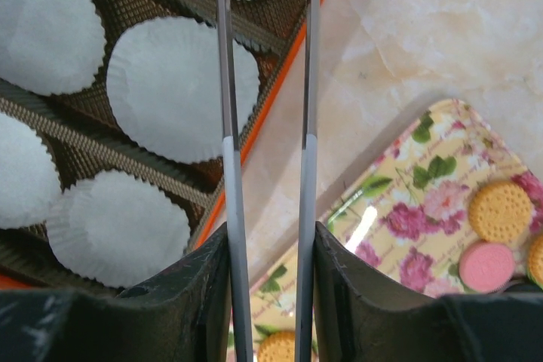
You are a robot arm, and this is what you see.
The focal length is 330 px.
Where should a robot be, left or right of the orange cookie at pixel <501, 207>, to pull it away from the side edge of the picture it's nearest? left
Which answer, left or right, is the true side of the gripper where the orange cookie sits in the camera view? right
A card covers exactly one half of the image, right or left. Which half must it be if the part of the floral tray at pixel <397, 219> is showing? left
